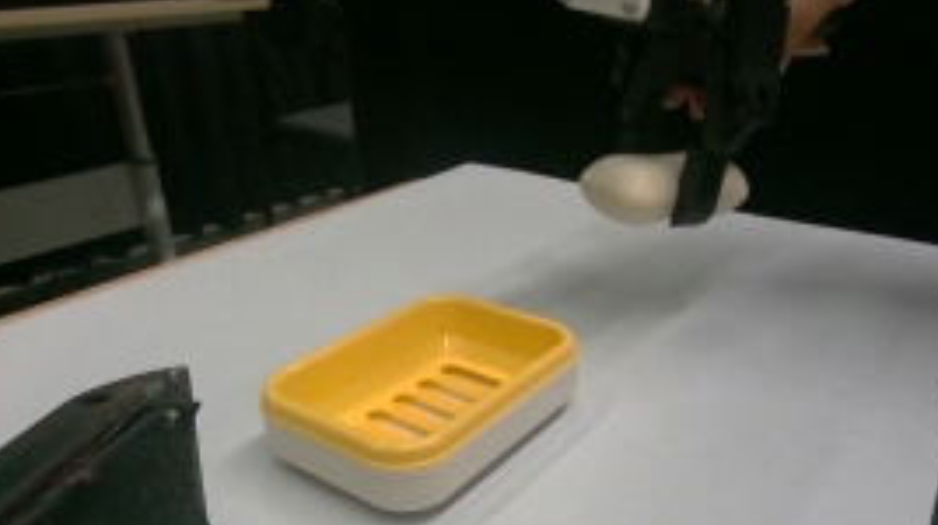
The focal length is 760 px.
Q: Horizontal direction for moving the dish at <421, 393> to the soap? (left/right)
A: right
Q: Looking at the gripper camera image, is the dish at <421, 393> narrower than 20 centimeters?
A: yes
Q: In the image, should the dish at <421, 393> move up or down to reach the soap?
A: up
